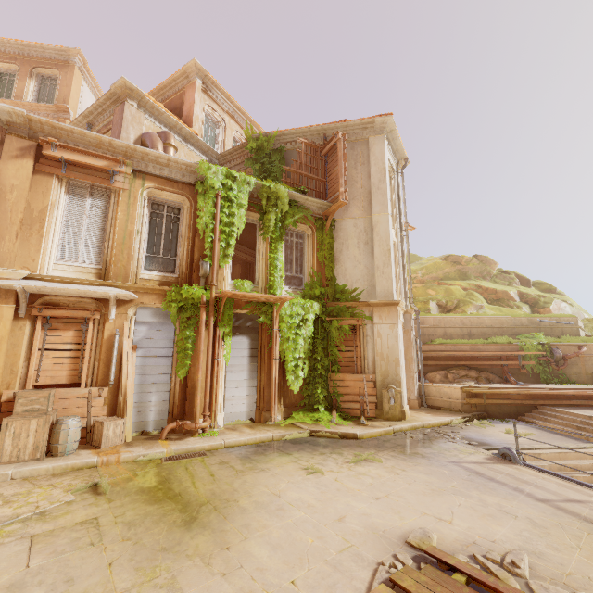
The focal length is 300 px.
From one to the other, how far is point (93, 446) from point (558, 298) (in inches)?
1310

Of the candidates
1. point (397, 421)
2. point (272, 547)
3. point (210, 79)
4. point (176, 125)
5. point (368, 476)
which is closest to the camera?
point (272, 547)

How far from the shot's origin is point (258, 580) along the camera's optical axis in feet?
11.4

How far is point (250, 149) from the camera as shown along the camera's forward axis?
47.5 feet

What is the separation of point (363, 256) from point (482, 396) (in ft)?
25.4

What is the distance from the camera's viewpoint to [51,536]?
4.29 meters

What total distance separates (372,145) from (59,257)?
12869 millimetres

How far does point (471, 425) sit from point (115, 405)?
12197mm

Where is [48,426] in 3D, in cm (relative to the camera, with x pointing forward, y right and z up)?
(700, -585, -308)

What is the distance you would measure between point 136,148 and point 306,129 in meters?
7.74

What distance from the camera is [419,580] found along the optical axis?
3332mm

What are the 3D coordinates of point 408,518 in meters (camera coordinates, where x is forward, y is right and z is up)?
(4.80, 1.81, -3.59)

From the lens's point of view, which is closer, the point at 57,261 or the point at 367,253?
the point at 57,261

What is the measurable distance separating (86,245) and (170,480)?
24.4ft

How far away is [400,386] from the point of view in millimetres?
11352

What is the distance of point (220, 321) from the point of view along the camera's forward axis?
10.2 meters

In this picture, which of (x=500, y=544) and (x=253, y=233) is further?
(x=253, y=233)

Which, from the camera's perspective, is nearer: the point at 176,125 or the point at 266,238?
the point at 266,238

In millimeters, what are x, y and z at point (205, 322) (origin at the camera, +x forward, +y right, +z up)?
(9969, -3069, -888)

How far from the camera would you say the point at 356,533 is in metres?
4.40

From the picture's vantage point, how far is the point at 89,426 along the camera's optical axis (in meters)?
8.16

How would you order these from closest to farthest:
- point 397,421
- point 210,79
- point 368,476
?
point 368,476 → point 397,421 → point 210,79

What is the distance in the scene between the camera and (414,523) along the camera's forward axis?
464 centimetres
